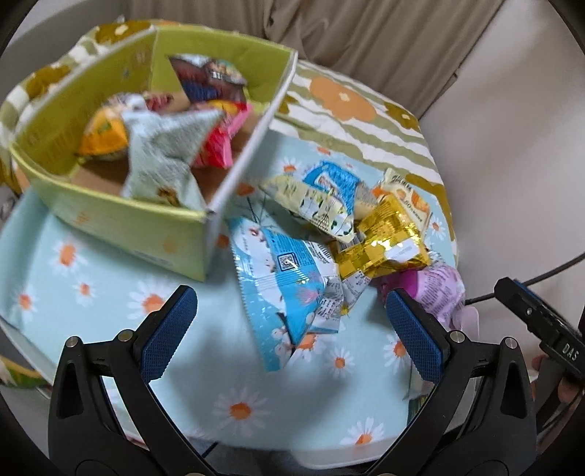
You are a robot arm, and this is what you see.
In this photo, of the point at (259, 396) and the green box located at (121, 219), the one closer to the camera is the green box located at (121, 219).
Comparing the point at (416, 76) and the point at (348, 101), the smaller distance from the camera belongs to the point at (348, 101).
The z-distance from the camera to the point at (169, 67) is 27 centimeters.
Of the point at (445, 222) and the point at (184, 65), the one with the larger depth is the point at (445, 222).
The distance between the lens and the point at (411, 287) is 19 centimeters.
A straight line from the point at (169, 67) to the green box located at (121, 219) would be 32 centimeters long.
